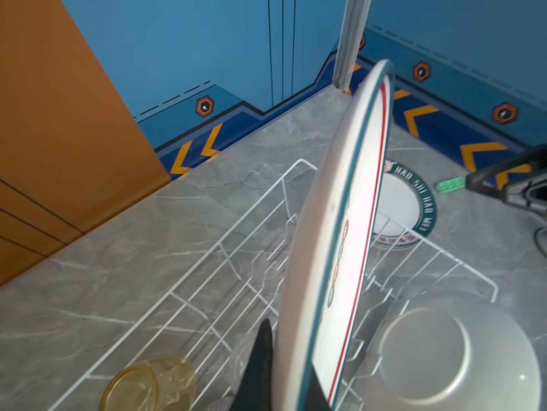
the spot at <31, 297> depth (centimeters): 42
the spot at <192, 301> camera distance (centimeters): 41
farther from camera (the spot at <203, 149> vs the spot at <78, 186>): spot at <203, 149>
